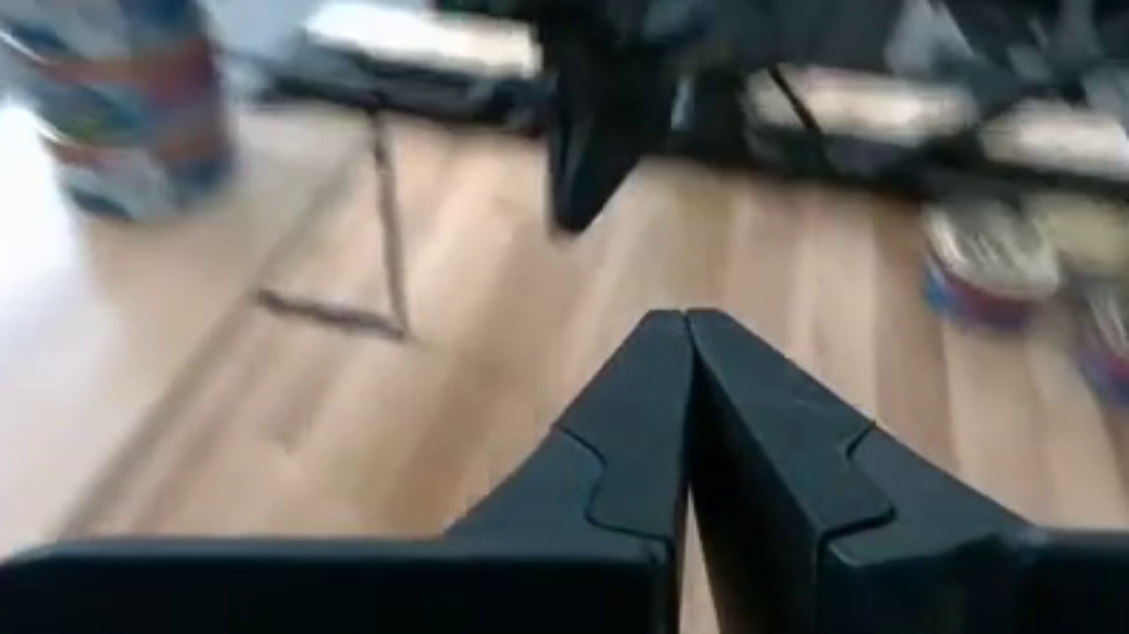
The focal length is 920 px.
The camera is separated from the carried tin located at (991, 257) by 605 mm.
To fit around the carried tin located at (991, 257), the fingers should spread 83 mm.
